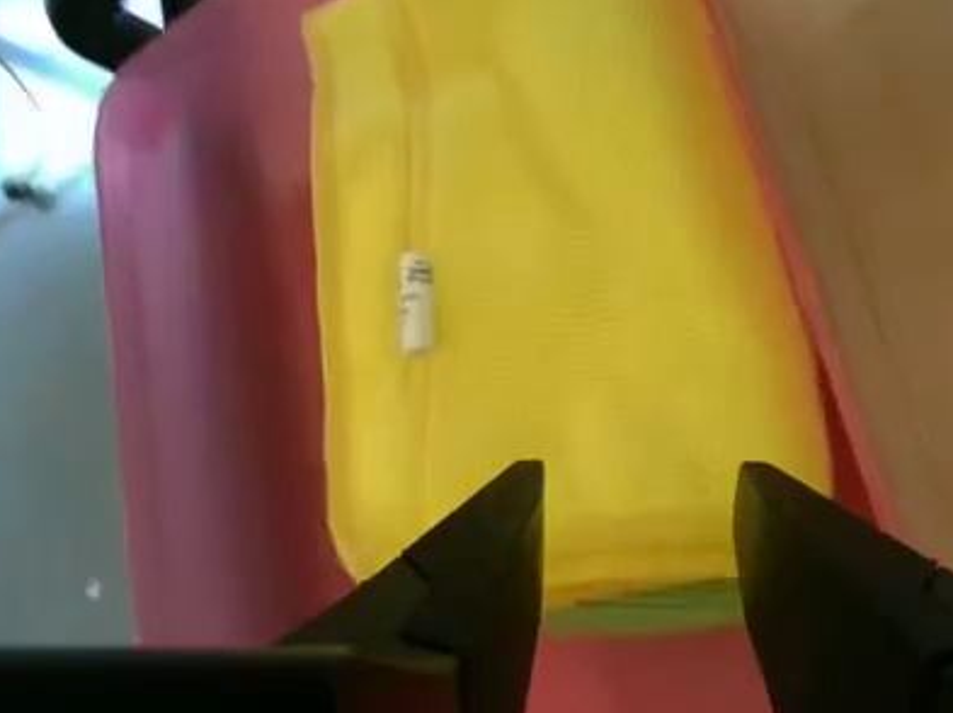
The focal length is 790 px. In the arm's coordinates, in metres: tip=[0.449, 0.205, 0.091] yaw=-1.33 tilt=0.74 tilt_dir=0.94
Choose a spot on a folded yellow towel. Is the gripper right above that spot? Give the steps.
Folded yellow towel: pixel (546, 282)
Going straight down, the gripper lands at: (821, 503)
Offset right in the picture ≈ -0.039 m
Offset up in the picture ≈ 0.047 m
Picture right, in the arm's axes = (cos(yaw), sin(yaw)) = (cos(-1.33), sin(-1.33)) = (0.238, -0.971)
Picture up, in the arm's axes = (-sin(yaw), cos(yaw)) = (0.971, 0.238)
Move = offset right × picture right + offset up × picture up = -0.039 × (0.238, -0.971) + 0.047 × (0.971, 0.238) = (0.036, 0.049) m
New position = tip + move = (0.449, 0.205) + (0.036, 0.049) = (0.485, 0.254) m
Length of the move = √(0.036² + 0.049²) = 0.061 m
Lined up (within 0.02 m)? 0.061 ≥ 0.02, so no
